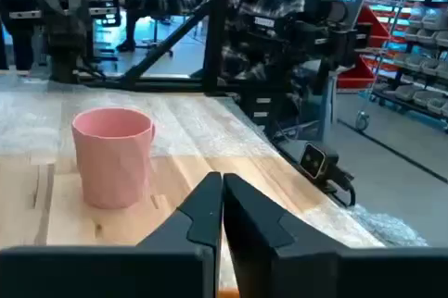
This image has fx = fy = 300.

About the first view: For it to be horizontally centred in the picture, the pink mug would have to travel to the right.
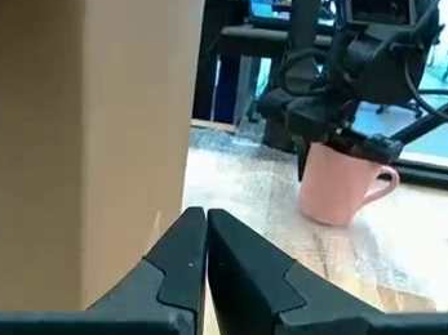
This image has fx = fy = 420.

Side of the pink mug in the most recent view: right.
